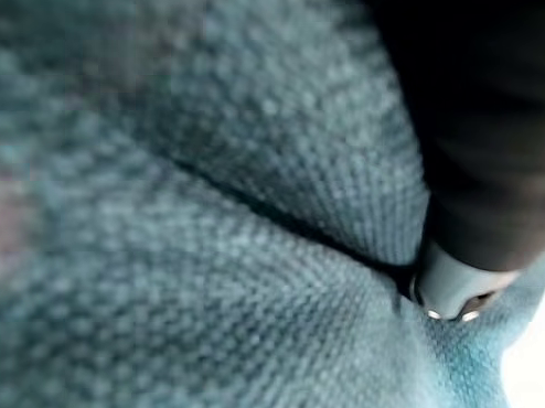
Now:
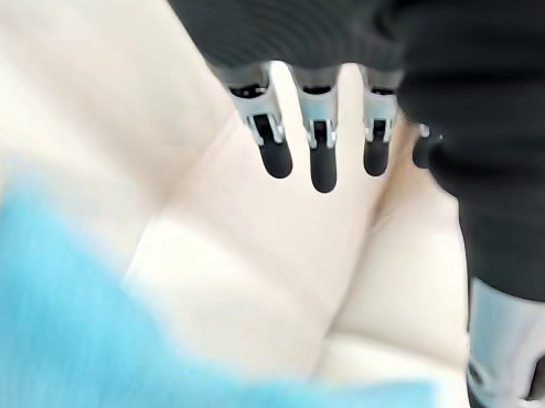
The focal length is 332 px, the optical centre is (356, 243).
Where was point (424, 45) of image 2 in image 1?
on the gripper
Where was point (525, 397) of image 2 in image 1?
on the gripper
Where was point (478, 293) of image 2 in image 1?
on the gripper
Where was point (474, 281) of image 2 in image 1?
on the gripper
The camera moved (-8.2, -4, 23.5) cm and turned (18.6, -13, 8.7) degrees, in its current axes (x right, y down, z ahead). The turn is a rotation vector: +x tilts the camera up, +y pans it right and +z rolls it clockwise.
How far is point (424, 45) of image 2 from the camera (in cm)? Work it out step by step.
In image 1: it moves with the camera, so can't triangulate
Depth ≈ 5.0 cm
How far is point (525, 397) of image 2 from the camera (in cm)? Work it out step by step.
In image 1: it moves with the camera, so can't triangulate
Depth ≈ 7.0 cm
